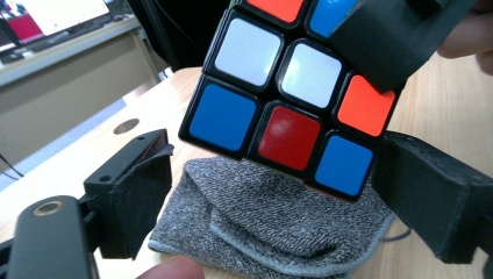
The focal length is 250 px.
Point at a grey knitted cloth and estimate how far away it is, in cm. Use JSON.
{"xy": [245, 220], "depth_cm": 17.2}
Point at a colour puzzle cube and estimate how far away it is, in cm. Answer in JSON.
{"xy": [288, 112], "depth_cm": 8.1}
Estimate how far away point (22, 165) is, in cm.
128.2
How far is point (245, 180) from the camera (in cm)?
18.4
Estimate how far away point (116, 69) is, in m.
1.62
